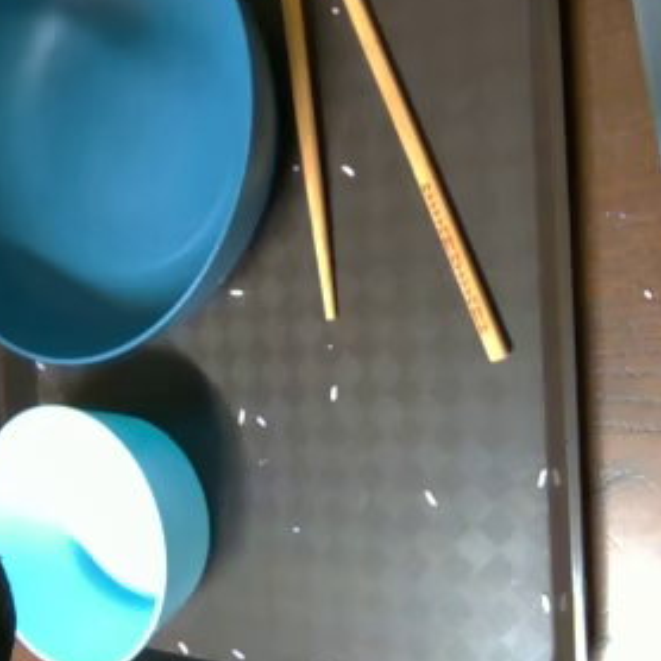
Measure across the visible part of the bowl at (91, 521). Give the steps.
Actual span ≈ 11.5 cm
Opposite edges: (42, 406), (144, 642)
Span in pixels = √((144 - 42)² + (642 - 406)²) = 257 px
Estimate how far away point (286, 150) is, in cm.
32.7
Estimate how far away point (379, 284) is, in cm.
31.1
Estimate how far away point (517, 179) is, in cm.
28.3
